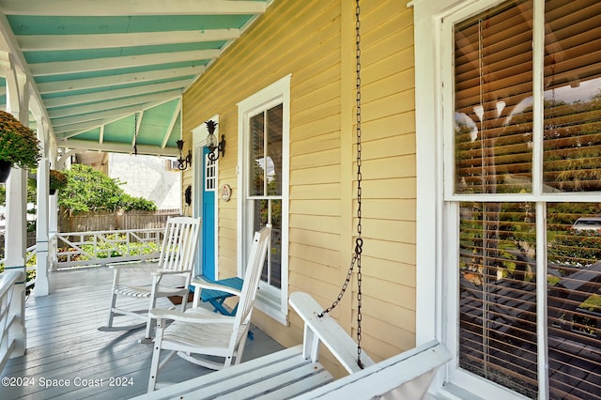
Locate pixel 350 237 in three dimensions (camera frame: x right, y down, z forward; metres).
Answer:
(0.31, 0.23, 1.94)

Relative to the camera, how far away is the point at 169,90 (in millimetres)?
5066

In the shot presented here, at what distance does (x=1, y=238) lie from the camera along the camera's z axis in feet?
18.6

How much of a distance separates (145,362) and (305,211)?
165cm

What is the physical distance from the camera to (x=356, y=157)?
1.91 metres

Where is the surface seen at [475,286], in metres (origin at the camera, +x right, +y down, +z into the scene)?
(0.76, 0.37, 1.36)

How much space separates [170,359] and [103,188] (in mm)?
10218

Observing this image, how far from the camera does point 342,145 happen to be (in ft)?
6.63

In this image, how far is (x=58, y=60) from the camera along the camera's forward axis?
2.92 metres

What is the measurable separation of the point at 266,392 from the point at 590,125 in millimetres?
1475

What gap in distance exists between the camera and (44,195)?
4.09m

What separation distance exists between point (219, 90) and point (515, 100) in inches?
133

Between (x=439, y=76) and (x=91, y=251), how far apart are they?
29.5 feet

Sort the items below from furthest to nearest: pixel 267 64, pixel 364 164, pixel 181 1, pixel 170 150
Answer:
pixel 170 150 → pixel 267 64 → pixel 181 1 → pixel 364 164

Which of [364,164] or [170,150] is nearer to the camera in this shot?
[364,164]

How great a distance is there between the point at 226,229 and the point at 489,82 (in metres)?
3.01

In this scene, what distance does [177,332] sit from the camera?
1.99 metres

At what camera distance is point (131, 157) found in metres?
14.8

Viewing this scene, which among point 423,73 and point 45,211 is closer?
point 423,73

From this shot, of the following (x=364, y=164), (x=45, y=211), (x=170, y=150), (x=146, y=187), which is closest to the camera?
(x=364, y=164)

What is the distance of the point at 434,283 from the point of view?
1.44m

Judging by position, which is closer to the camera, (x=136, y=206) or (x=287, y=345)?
(x=287, y=345)

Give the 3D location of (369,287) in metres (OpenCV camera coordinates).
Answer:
(0.40, 0.50, 1.81)
